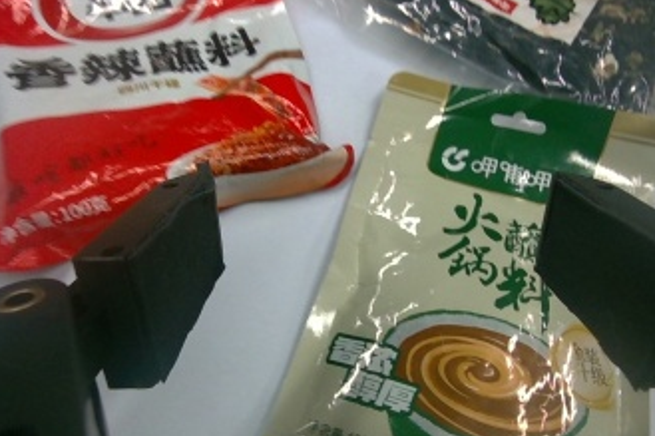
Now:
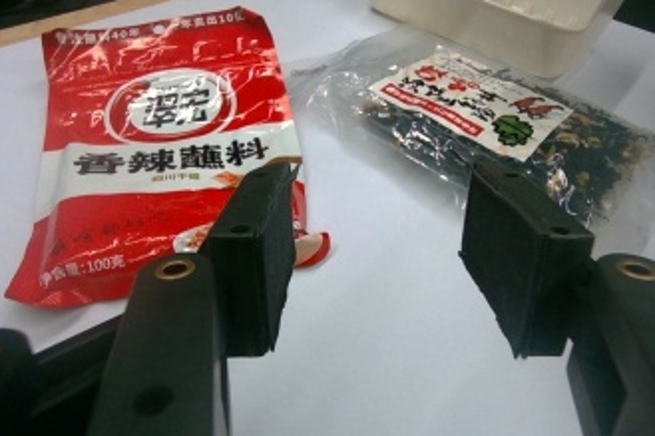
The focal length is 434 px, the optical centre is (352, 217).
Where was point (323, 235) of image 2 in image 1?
[347, 149]
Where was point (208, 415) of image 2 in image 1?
on the gripper
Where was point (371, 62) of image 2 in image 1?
out of view
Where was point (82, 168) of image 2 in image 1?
[20, 81]
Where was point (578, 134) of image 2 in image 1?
[623, 6]
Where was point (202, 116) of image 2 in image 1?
[164, 1]
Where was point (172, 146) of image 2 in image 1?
[133, 44]
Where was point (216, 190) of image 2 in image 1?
[205, 100]
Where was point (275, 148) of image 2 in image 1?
[268, 40]
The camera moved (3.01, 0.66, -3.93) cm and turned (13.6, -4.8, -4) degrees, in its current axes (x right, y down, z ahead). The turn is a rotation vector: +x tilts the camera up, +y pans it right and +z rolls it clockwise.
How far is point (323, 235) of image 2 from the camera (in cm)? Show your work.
Match in image 1: (347, 149)
Lens distortion: small
With the camera's turn undone = (347, 149) rotated by (-13.6, 4.8, 4) degrees = (385, 254)
Shift in x = 385 - 323 = 62 px
Pixels from centre = 385 - 352 = 33 px
Depth = (focal length * move right - pixels from centre * move ahead) / shift = (434 * 3.01 - 33 * (-3.93)) / 62 = (1306.34 - (-129.69)) / 62 = 1436.03 / 62 = 23.2 cm
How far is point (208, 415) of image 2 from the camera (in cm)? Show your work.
Match in image 1: it moves with the camera, so can't triangulate
Estimated depth ≈ 4.9 cm
